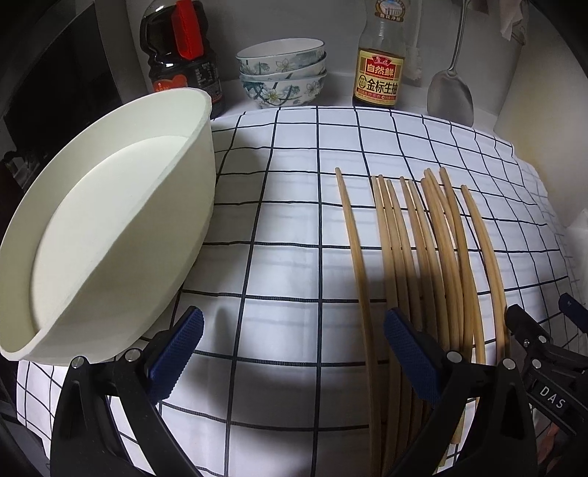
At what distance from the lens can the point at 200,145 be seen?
10.5cm

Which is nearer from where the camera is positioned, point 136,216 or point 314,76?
point 136,216

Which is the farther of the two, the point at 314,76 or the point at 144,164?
the point at 314,76

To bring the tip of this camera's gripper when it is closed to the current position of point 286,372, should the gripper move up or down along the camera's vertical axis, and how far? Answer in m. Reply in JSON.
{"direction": "down", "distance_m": 0.036}

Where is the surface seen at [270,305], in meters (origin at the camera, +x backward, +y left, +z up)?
(-0.133, 0.014, -0.036)

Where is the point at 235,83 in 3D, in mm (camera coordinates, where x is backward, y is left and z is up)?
(-296, 98, 269)

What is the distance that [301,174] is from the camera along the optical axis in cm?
19.5

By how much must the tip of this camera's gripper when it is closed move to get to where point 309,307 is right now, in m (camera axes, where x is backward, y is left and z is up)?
(-0.002, -0.010, -0.002)

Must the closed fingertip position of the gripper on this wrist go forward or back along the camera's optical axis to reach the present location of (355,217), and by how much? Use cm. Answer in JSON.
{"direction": "forward", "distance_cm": 3.8}

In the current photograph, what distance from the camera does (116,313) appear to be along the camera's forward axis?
76mm

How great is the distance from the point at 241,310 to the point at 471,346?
15.5 cm

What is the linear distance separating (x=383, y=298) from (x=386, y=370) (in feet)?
0.151

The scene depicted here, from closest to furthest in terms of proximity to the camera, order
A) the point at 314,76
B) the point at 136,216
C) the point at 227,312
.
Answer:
the point at 136,216 < the point at 227,312 < the point at 314,76

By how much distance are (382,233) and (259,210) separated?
0.096 metres

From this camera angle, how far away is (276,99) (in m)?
0.239

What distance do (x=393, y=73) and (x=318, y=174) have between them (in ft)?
0.630

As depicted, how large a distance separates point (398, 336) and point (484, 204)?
0.199 meters

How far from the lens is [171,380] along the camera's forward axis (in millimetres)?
67

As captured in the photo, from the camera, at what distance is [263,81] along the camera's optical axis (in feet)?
0.700

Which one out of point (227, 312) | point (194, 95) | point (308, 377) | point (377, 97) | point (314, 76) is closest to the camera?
point (308, 377)

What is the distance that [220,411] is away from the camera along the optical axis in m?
0.096

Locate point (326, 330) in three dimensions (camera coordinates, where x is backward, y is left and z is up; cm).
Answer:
(-12.4, -1.9, -5.0)

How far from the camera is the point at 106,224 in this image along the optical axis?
0.475 feet

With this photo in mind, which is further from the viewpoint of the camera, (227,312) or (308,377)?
(227,312)

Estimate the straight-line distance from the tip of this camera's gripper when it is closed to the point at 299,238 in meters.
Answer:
0.049

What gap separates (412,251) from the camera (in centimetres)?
14.9

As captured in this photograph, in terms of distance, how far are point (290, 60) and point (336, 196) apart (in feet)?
0.561
